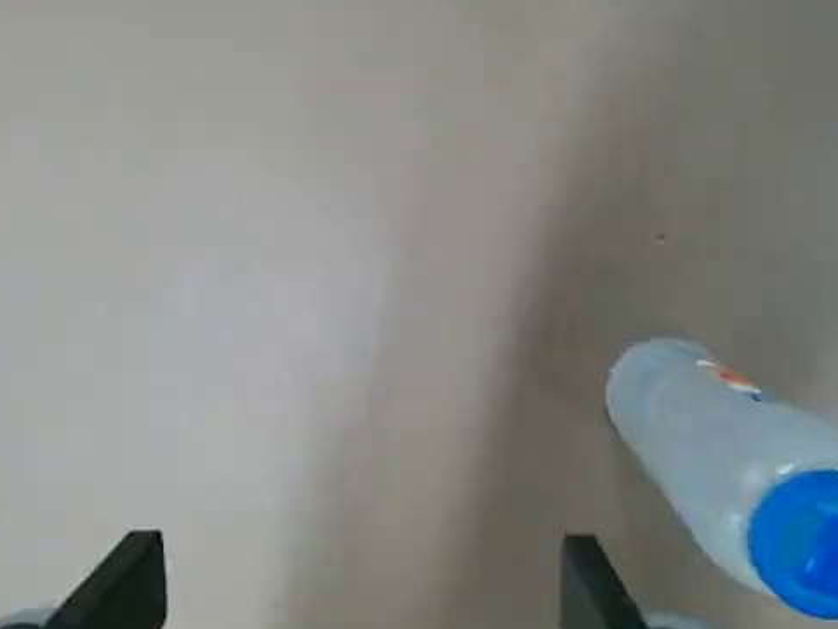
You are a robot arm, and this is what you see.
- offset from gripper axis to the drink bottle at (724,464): right 16.1 cm; down 3.8 cm
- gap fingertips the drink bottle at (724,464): 23.7 cm
